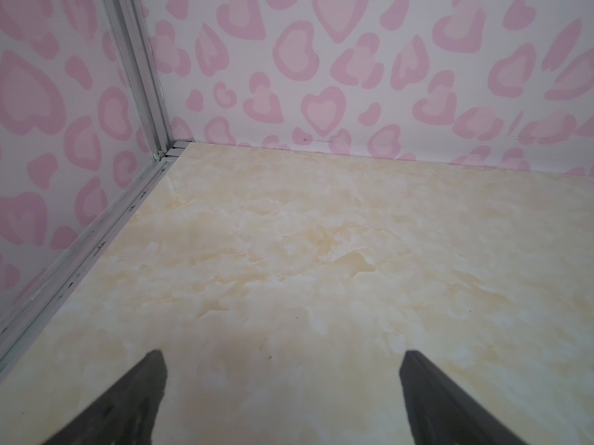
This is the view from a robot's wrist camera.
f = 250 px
Prompt: How far away from the viewer does point (457,328) sit?
Response: Point (457,328) appears at a camera distance of 22.7 cm.

Prompt: Camera distance of point (476,81)?
Response: The camera sees point (476,81) at a depth of 38.6 cm.

Prompt: does point (210,213) sit closer to the lens than point (482,328) does
Reply YES or NO.
Response: NO

Prompt: what depth is point (3,322) at
Response: Along the camera's viewing axis, point (3,322) is 23.7 cm out.

Prompt: What is the depth value of point (531,138)?
Response: From the lens, point (531,138) is about 43.5 cm away.

Prompt: how far away is point (373,286) from the camera in this shot
Response: The z-distance from the camera to point (373,286) is 25.0 cm.

Prompt: What distance is there between point (457,328) and point (373,286)?
Response: From point (457,328) to point (373,286) it is 7.5 cm.

